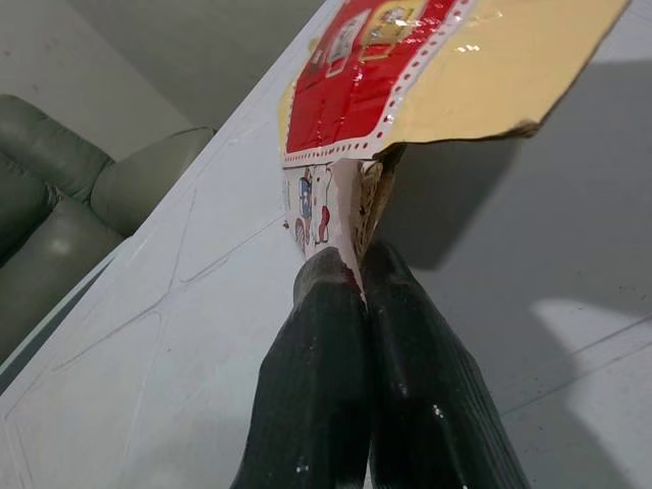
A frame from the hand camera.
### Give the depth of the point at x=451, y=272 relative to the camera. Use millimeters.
110 millimeters

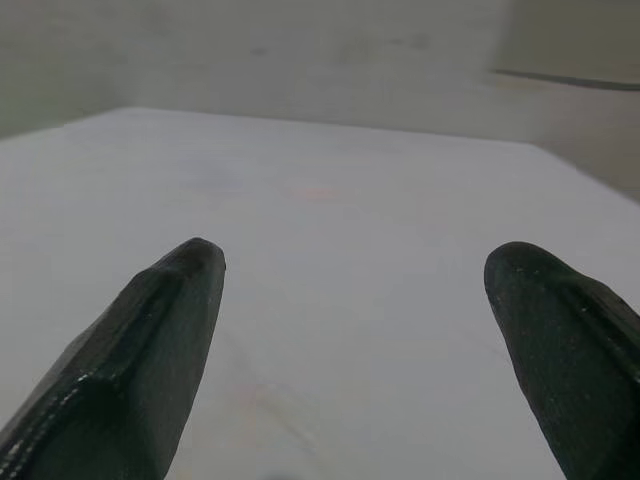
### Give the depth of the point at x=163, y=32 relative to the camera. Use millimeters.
795 millimeters

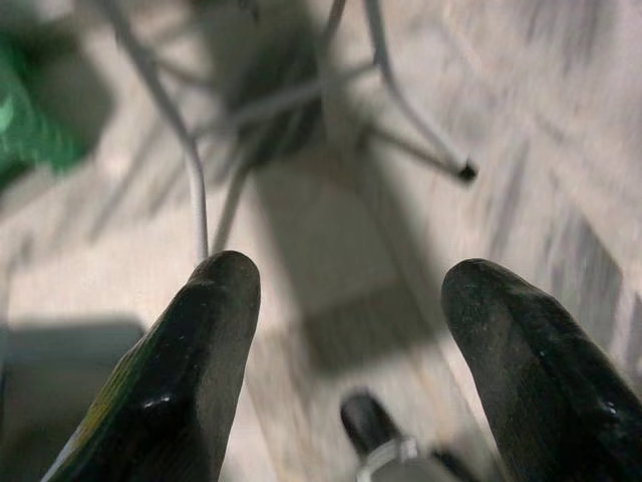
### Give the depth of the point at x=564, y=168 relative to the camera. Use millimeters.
706 millimeters

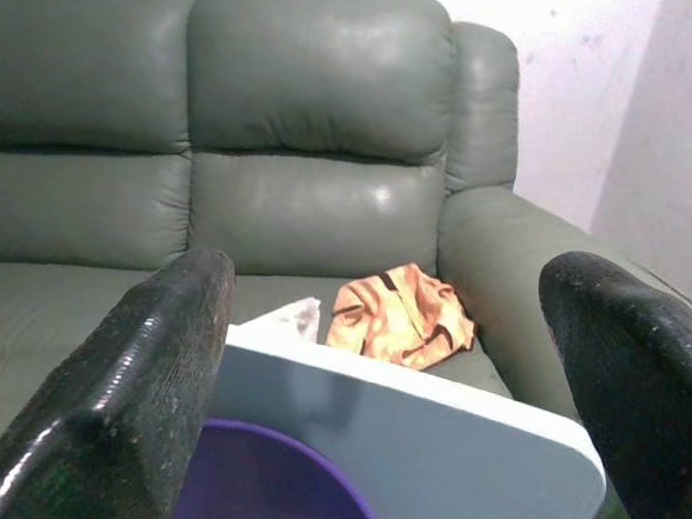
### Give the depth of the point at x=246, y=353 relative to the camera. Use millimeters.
403 millimeters

